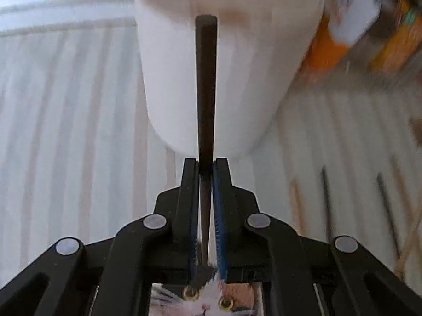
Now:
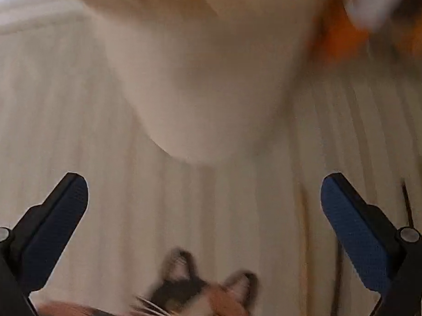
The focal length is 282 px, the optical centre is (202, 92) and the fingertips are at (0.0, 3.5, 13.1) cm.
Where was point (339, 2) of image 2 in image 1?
[324, 23]
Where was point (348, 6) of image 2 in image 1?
[330, 27]
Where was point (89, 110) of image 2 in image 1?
[96, 112]
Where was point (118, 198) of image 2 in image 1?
[128, 193]
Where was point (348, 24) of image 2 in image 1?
[329, 42]
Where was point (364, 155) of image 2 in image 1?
[344, 153]
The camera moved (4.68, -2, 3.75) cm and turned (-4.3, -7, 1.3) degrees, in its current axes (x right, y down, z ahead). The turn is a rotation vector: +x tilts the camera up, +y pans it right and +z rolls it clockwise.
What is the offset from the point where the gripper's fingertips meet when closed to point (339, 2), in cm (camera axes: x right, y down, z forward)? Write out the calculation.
Match in image 1: (324, 23)
Lens distortion: too large to triangulate
Depth ≈ 25.3 cm
Right of the camera ≈ 14.0 cm
Down from the camera ≈ -9.3 cm
Offset = (right, down, depth) - fingertips = (14.0, -9.3, 25.3) - (0.0, 3.5, 13.1) = (14.0, -12.8, 12.2) cm
Would the fingertips close on that exact spot? no
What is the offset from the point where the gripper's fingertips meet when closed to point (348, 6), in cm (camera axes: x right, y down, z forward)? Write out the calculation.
Match in image 1: (330, 27)
Lens distortion: large, but it mostly cancels out here
Without the rotation = (330, 27) rotated by (4.3, 7, -1.3) degrees = (376, -5)
Disparity in x = 376 - 348 = 28 px
Pixels from centre = 376 - 202 = 174 px
Depth = (focal length × move right - pixels from centre × move ahead) / disparity = (282 × 4.68 - 174 × 3.75) / 28 = (1319.76 - 652.5) / 28 = 667.26 / 28 = 23.8 cm
Right of the camera ≈ 14.0 cm
Down from the camera ≈ -8.4 cm
Offset = (right, down, depth) - fingertips = (14.0, -8.4, 23.8) - (0.0, 3.5, 13.1) = (14.0, -11.9, 10.7) cm
Would the fingertips close on that exact spot? no
